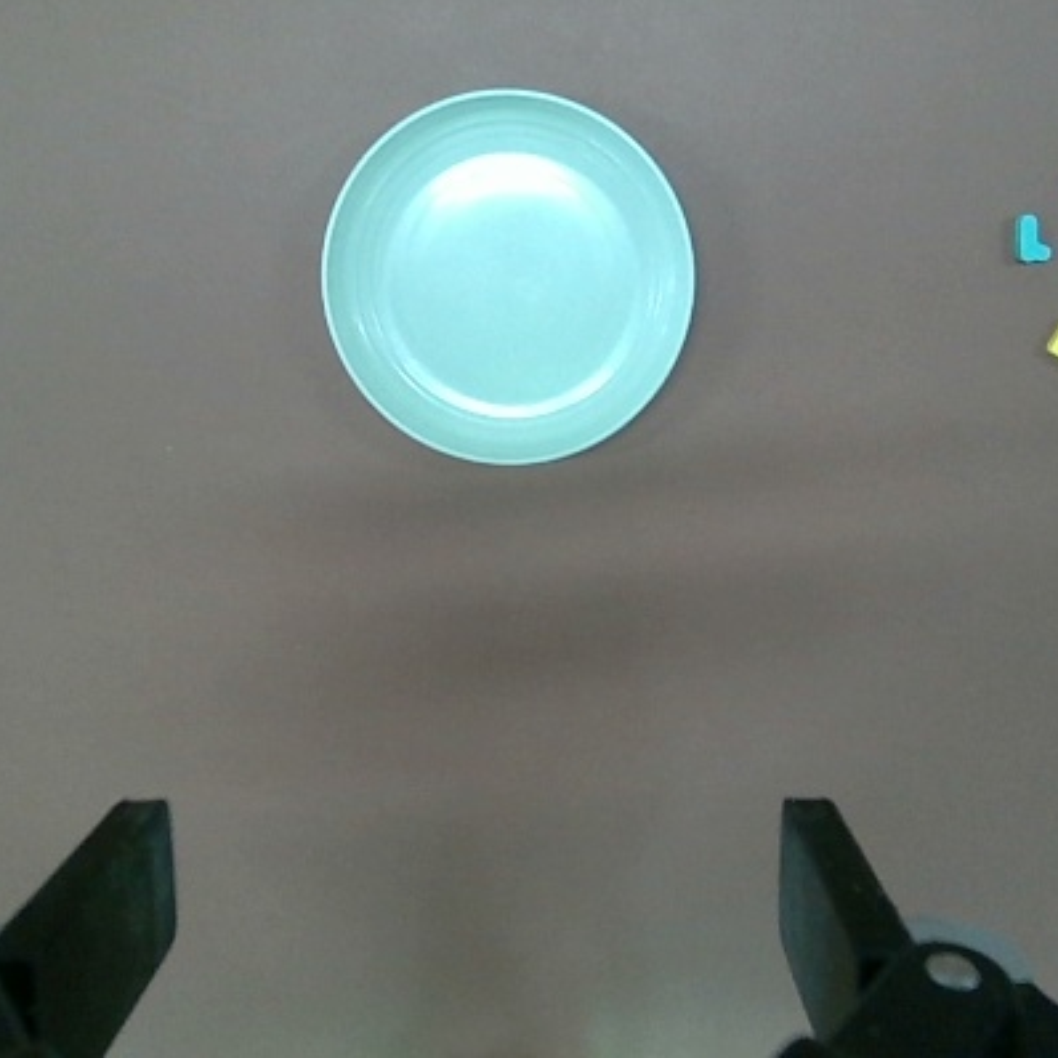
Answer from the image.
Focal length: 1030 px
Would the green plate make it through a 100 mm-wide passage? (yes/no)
No.
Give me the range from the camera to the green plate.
562 mm.
